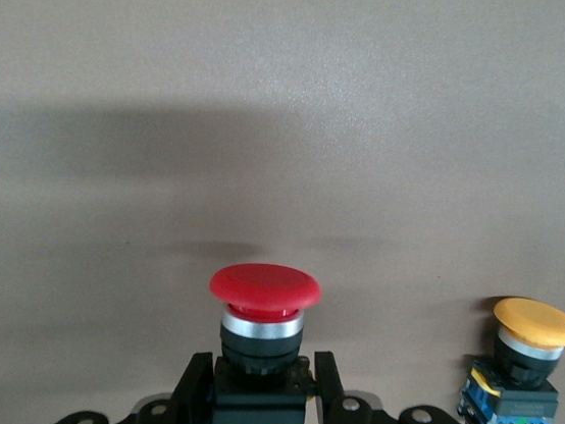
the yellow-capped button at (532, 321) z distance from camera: 188 mm
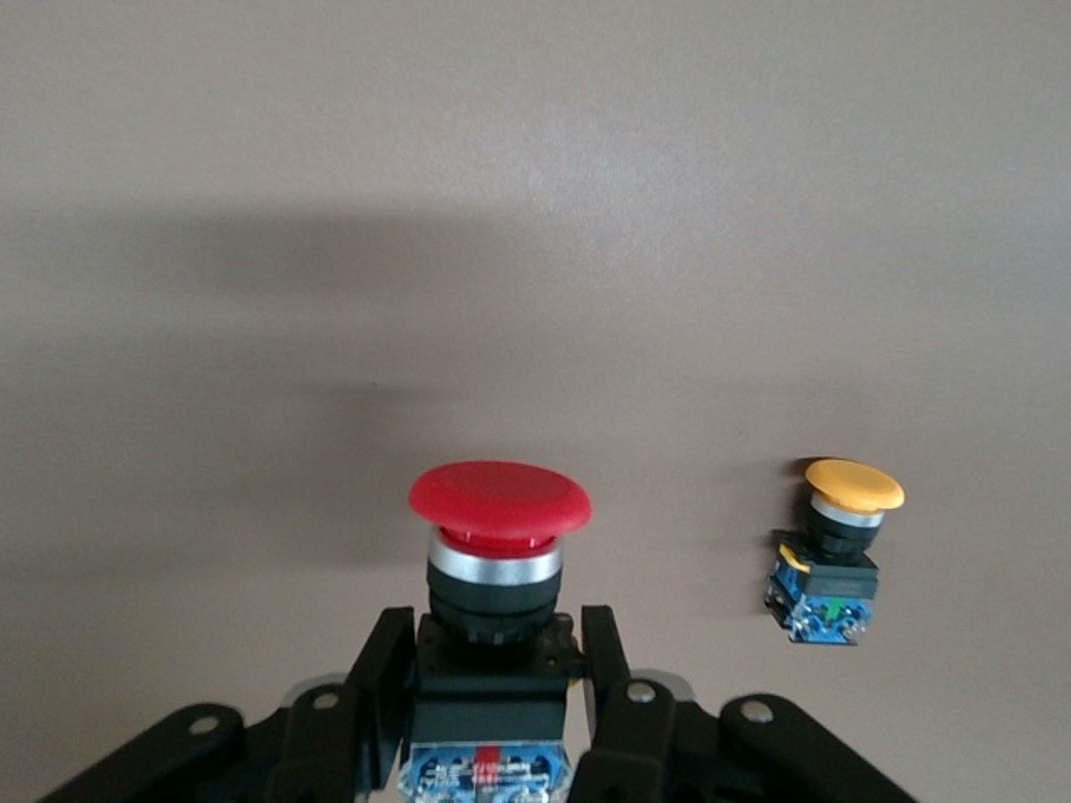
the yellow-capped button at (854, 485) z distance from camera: 261 mm
